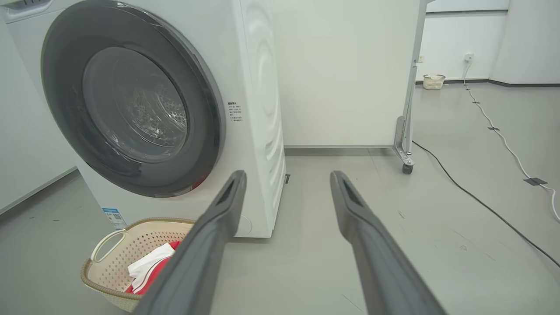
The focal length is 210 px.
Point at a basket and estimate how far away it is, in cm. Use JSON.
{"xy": [156, 231], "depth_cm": 67.5}
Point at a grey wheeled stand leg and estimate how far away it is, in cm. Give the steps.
Location: (399, 134)
Endpoints: (396, 121), (407, 174)
Size in pixels = √((407 − 396)² + (174 − 121)²) = 54 px
Actual size ≈ 27.3 cm
Depth = focal length × actual size / size in pixels = 210 × 27.3 / 54 = 106.2 cm
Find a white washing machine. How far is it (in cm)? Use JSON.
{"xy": [152, 70], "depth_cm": 49.7}
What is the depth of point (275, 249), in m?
0.717
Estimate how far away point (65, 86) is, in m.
0.511
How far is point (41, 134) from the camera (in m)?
1.089
